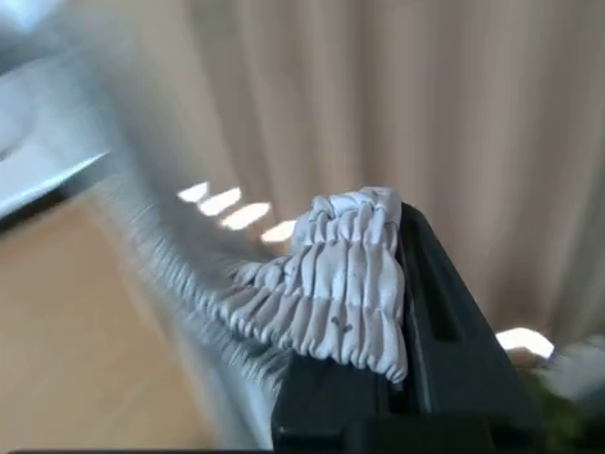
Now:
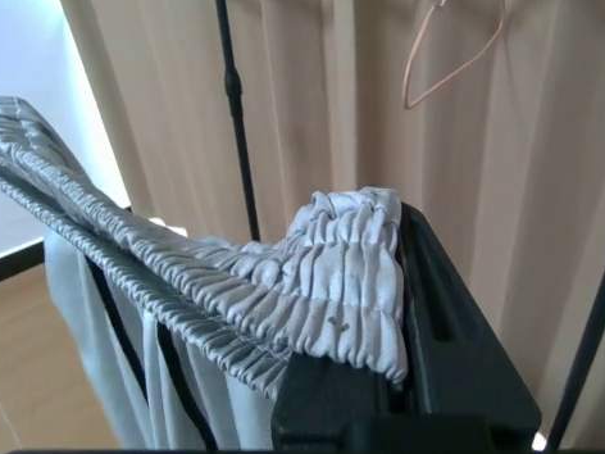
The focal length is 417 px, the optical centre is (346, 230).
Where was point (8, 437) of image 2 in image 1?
[32, 383]
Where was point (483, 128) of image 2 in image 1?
[473, 32]
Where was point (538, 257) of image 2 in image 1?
[532, 164]
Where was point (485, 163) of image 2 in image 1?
[476, 70]
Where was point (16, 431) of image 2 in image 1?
[38, 377]
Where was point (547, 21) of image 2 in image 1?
out of view
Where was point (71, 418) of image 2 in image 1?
[88, 361]
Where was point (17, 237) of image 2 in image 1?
[0, 195]
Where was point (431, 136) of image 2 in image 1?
[418, 45]
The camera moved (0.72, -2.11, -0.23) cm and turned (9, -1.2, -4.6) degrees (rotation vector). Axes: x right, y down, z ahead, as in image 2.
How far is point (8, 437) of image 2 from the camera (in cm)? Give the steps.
Same point in image 1: (32, 383)
Lens distortion: small
Corrected for the turn = (32, 383) rotated by (-9, 1.2, 4.6) degrees = (10, 431)
Parallax in y = 431 - 437 = -6 px, too small to triangulate
Estimated depth ≈ 104.7 cm
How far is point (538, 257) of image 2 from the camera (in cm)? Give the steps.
Same point in image 1: (532, 164)
Lens distortion: small
Corrected for the turn = (532, 164) rotated by (-9, 1.2, 4.6) degrees = (543, 245)
Parallax in y = 245 - 257 = -12 px
Pixels from centre = 245 - 230 = 15 px
Depth = (focal length * move down - pixels from centre * move ahead) / parallax = (417 * (-2.11) - 15 * (-0.23)) / (-12) = (-879.87 - (-3.45)) / (-12) = -876.42 / (-12) = 73.0 cm
